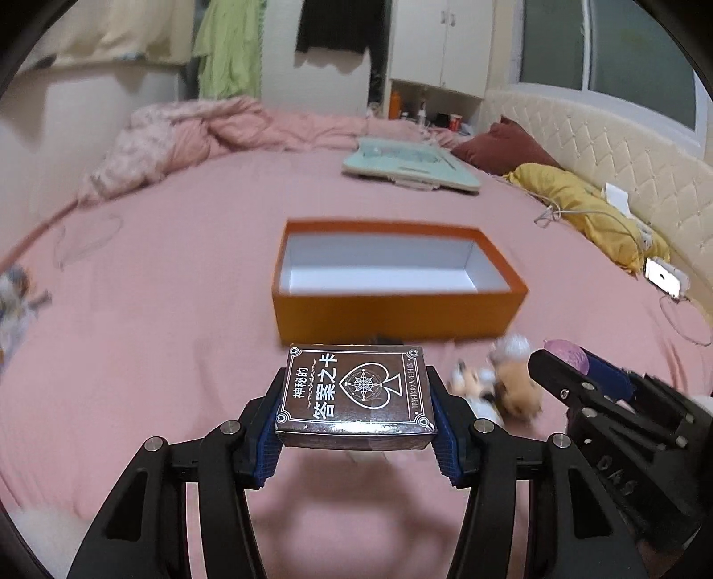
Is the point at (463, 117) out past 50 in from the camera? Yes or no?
Yes.
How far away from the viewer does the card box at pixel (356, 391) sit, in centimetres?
Approx. 9.4 cm.
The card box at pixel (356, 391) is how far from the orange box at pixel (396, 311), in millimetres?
Approx. 139 mm.
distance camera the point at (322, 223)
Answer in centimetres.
Approx. 29.9 cm.
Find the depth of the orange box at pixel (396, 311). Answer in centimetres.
Approx. 22.7 cm.
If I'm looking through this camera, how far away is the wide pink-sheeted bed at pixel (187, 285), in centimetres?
Approx. 29.6 cm.
